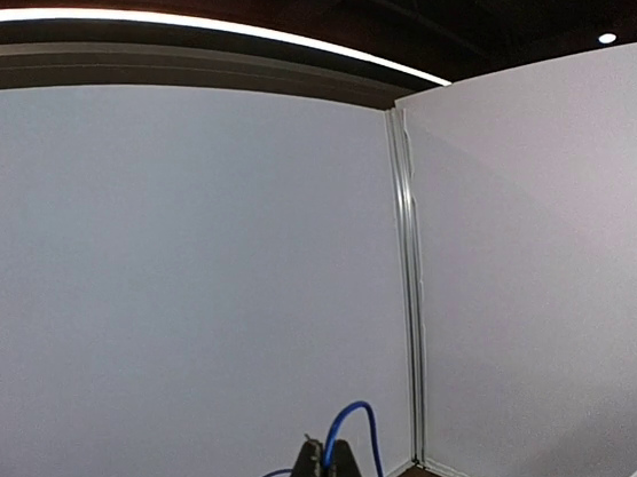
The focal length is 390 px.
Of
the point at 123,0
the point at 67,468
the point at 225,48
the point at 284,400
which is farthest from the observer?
the point at 225,48

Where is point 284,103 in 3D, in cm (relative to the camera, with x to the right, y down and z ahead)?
(-6.7, -27.1, 73.9)

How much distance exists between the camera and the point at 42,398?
1.460 ft

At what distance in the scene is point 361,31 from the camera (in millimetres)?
2936

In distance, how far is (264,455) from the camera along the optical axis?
67.0 cm

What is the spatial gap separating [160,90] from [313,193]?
357 millimetres

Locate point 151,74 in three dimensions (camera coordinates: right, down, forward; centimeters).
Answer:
(-122.3, -121.7, 249.6)

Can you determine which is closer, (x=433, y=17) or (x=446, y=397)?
(x=446, y=397)

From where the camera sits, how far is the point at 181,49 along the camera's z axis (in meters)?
2.473

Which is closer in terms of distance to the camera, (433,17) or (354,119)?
(354,119)

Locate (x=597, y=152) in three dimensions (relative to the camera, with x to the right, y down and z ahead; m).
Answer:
(0.504, -0.162, 0.563)

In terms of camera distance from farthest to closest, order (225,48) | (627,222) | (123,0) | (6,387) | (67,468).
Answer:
(225,48), (123,0), (627,222), (67,468), (6,387)

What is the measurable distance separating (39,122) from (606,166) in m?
0.940

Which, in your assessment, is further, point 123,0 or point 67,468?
point 123,0

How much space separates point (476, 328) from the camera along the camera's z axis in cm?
80.4

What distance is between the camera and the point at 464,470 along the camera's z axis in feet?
2.699

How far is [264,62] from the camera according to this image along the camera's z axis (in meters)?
2.892

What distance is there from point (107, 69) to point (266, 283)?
2.492m

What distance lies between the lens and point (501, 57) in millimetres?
3480

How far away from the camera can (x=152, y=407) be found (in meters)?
0.553

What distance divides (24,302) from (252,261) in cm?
39.5

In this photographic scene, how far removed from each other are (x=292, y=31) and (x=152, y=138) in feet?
7.806

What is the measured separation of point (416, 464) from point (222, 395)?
0.612 m
